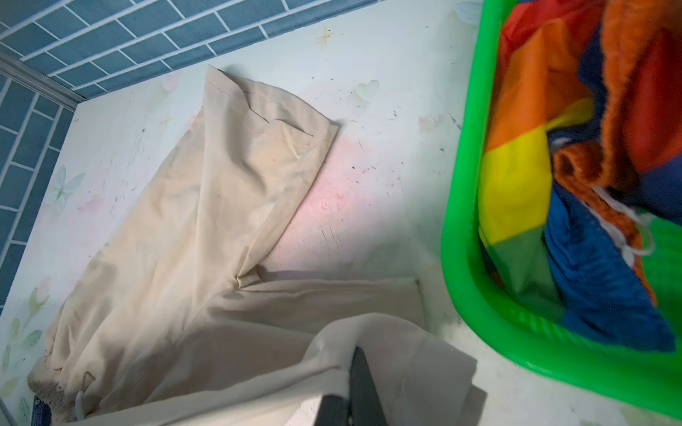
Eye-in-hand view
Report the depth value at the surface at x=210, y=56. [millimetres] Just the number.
502

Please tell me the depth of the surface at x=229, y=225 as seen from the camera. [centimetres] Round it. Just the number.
34

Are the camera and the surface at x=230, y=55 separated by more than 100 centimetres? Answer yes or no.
No.

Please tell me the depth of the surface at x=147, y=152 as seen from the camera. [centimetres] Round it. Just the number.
46

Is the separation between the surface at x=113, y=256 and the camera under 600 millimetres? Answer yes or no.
Yes.

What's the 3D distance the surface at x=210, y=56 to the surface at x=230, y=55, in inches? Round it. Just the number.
3

